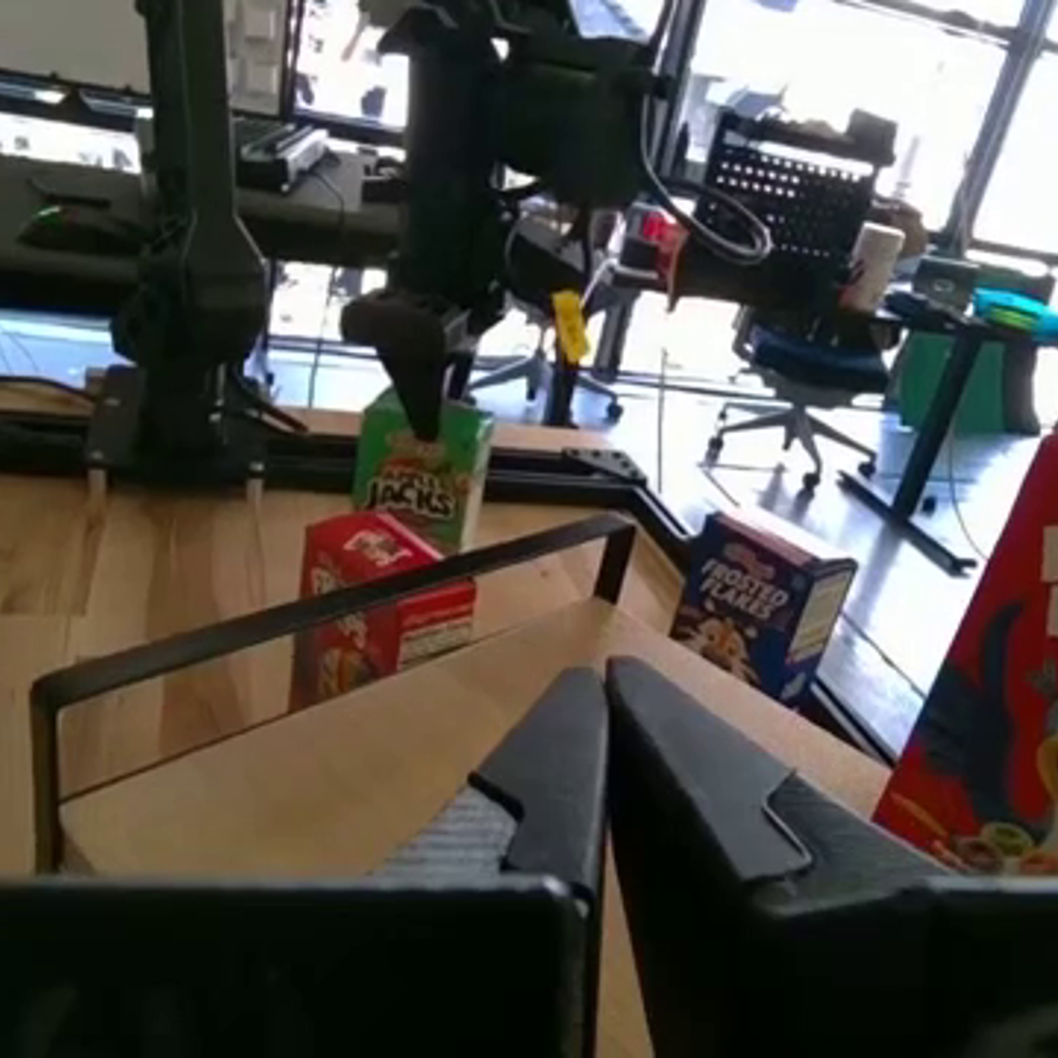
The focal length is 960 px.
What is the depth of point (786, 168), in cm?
249.4
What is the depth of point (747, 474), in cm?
356.8
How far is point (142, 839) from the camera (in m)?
0.207
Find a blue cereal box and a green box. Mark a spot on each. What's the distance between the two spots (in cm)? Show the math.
Blue cereal box: at (759, 603), depth: about 49.3 cm
Green box: at (421, 474), depth: about 58.5 cm
Gap across the image: about 19.8 cm
Depth gap = 58.5 - 49.3 = 9.2 cm
Total distance = sqrt(gap across the image^2 + depth gap^2) = sqrt(19.8^2 + 9.2^2) = 21.8 cm
